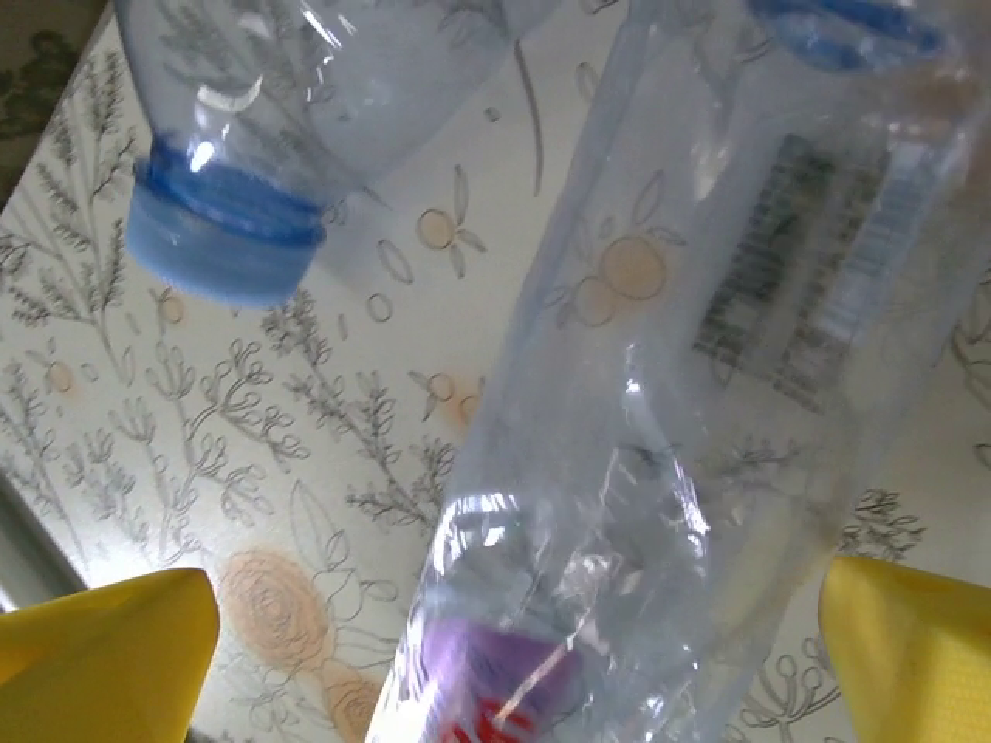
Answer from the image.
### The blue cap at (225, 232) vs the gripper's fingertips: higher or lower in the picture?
higher

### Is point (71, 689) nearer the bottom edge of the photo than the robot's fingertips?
yes

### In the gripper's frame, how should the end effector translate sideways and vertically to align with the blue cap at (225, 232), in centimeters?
4.9 centimeters left; 4.8 centimeters up

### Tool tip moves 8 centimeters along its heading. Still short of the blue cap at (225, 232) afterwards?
no

